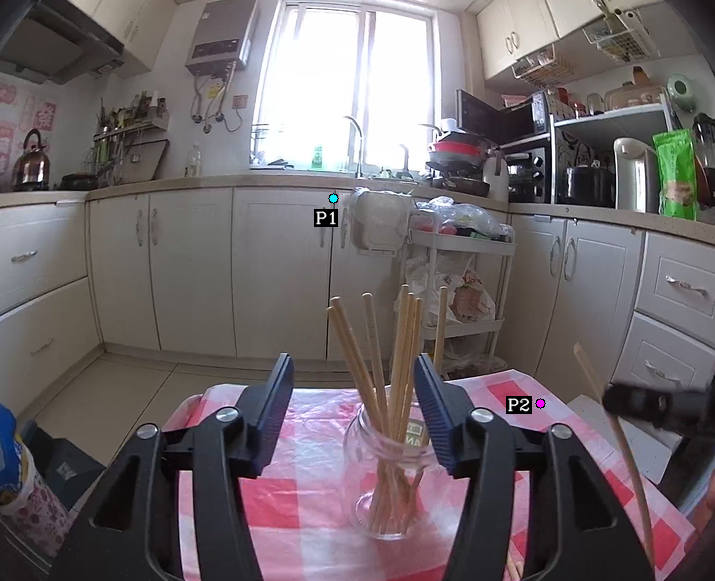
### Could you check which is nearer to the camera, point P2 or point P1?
point P2

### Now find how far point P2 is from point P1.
88 cm

